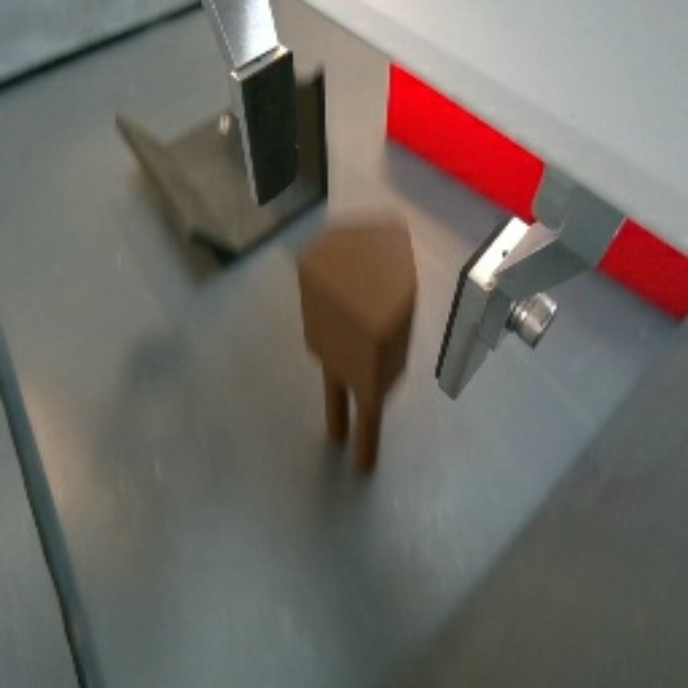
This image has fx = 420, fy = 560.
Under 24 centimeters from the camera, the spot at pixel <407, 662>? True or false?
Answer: True.
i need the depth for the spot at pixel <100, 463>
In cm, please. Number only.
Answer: 22.3
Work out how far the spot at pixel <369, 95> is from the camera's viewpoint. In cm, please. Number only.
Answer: 37.6
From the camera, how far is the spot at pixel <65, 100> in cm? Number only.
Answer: 38.4
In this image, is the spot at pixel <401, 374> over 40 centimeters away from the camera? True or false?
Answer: False.
